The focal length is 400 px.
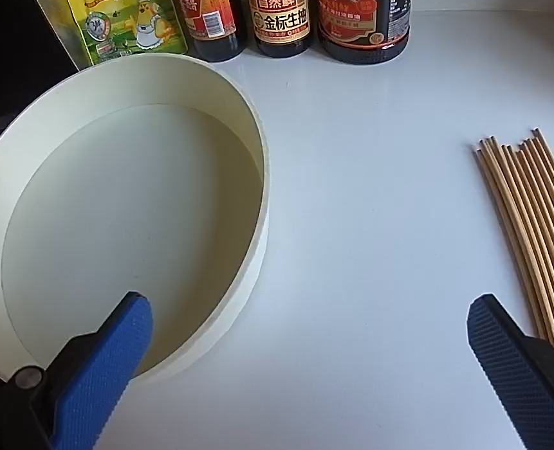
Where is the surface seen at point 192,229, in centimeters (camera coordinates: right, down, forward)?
(-6.5, 0.4, 29.6)

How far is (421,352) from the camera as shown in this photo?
25.4 cm

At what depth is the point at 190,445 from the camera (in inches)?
9.70

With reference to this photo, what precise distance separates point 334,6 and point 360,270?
0.798 feet

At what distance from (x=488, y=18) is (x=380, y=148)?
0.873 ft

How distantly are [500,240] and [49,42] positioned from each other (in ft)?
1.592

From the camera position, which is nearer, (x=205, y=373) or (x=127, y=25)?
(x=205, y=373)

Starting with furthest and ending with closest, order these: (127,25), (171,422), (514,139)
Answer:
1. (127,25)
2. (514,139)
3. (171,422)

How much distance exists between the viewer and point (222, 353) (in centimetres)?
27.4

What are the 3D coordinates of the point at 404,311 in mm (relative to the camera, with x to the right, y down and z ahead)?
(90, 64, 269)

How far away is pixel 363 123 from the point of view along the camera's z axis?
0.347 metres

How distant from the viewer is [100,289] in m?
0.285

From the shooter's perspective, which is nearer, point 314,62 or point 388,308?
point 388,308

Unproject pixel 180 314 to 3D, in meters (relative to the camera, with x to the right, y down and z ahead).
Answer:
(-0.068, 0.064, 0.268)

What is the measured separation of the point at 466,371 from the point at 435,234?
0.359 ft

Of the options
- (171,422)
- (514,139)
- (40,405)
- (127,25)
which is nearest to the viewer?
(40,405)

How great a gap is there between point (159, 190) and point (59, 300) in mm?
127

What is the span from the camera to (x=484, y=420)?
0.223 metres

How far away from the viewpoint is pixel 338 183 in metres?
0.323

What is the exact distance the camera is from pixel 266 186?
23.5 cm

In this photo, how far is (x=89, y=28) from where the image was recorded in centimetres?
38.8

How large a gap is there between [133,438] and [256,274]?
16.0cm

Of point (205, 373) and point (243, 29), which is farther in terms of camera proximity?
point (243, 29)
